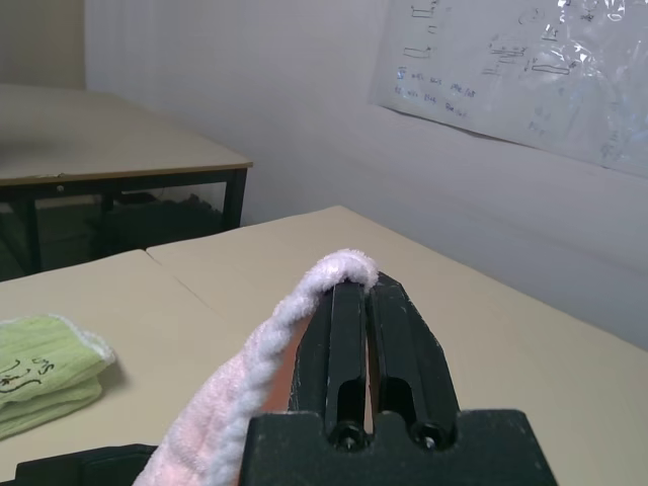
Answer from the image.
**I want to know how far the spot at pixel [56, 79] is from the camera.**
6.7 feet.

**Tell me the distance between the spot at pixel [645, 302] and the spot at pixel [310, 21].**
4.2 feet.

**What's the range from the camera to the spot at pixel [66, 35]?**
6.5 feet.

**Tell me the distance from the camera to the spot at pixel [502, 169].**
3.6 feet.

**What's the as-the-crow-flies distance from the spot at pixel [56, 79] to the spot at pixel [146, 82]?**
1.6 feet.

